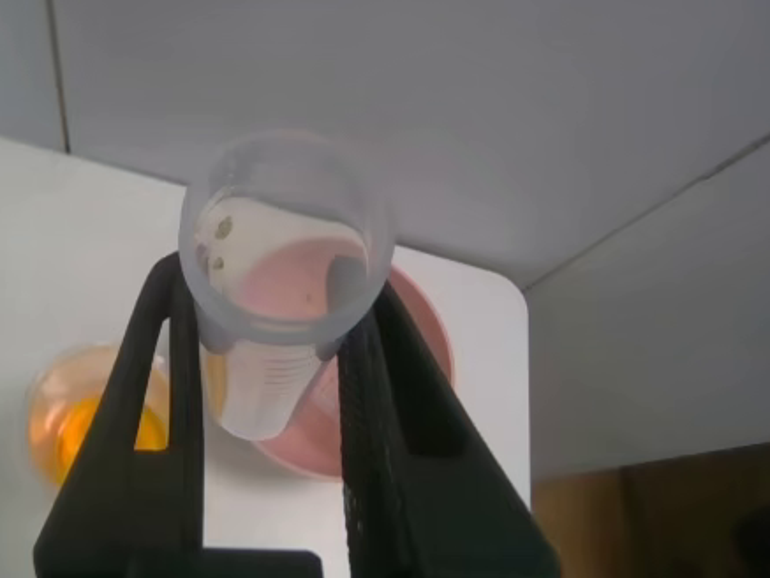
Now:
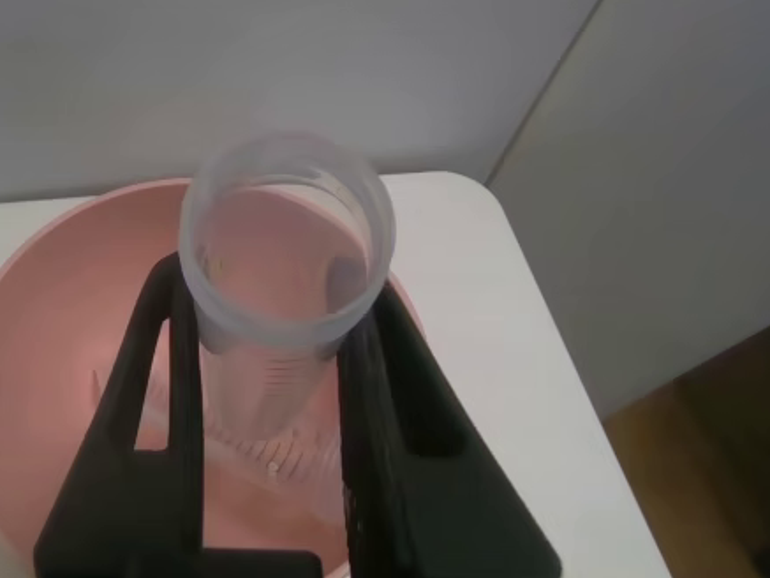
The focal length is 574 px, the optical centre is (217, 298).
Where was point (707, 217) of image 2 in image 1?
[666, 360]
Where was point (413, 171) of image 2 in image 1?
[478, 264]
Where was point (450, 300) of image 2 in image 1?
[469, 357]
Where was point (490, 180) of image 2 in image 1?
[528, 289]
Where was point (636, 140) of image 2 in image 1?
[631, 297]
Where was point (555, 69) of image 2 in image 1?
[592, 242]
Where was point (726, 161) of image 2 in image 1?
[687, 330]
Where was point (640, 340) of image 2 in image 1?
[594, 426]
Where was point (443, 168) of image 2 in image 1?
[499, 269]
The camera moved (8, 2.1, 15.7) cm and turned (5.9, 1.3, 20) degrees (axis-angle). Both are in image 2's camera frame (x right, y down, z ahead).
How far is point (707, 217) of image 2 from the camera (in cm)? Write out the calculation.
In image 1: (666, 360)
Lens distortion: small
Corrected for the turn = (666, 360) rotated by (-5.9, -1.3, -20) degrees = (651, 264)
Disparity in x = 651 - 707 = -56 px
Pixels from centre = 651 - 217 = 434 px
Depth = (focal length * move right - pixels from centre * move ahead) / disparity = (574 * 8 - 434 * 15.7) / (-56) = (4592 - 6813.8) / (-56) = -2221.8 / (-56) = 39.7 cm
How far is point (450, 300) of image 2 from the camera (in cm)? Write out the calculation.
In image 1: (469, 357)
Lens distortion: small
Corrected for the turn = (469, 357) rotated by (-5.9, -1.3, -20) degrees = (471, 327)
Disparity in y = 327 - 300 = 27 px
Pixels from centre = 327 - 298 = 29 px
Depth = (focal length * move down - pixels from centre * move ahead) / disparity = (574 * 2.1 - 29 * 15.7) / 27 = (1205.4 - 455.3) / 27 = 750.1 / 27 = 27.8 cm
